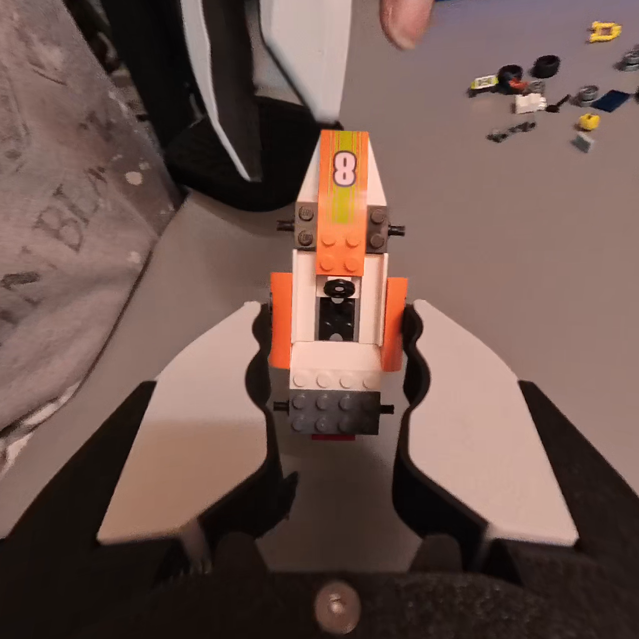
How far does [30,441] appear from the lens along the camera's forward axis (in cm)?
25.7

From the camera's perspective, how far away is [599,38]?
0.353m

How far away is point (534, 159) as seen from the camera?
29.0 cm

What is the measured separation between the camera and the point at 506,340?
21.5 cm

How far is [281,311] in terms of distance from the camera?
0.135m

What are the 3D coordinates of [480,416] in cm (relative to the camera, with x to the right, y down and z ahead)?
(3.4, 2.0, 8.0)

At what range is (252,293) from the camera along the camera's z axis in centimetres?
28.4

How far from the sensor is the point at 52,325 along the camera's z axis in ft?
0.839

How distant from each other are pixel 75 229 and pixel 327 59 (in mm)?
233

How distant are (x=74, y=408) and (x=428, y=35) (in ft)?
1.645

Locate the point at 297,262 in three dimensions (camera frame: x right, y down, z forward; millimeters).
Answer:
(-7, -19, 137)

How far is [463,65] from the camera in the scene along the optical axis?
38.9 centimetres

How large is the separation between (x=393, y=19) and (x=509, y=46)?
1.232 ft

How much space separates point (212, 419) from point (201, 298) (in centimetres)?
22.4

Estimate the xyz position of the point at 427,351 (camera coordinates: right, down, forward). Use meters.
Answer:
(0.028, 0.008, 0.100)

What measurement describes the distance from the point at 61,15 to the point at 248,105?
218 mm

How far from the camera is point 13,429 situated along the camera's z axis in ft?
0.831
